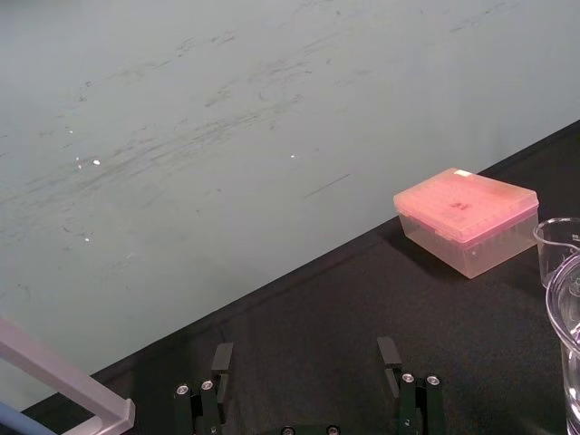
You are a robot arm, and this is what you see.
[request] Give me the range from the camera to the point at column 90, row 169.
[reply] 597 millimetres
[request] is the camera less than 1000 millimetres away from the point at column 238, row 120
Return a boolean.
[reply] true
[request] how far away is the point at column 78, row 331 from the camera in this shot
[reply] 686 millimetres
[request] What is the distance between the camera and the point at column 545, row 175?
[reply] 413 millimetres
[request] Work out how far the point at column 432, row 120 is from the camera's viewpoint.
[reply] 724 millimetres
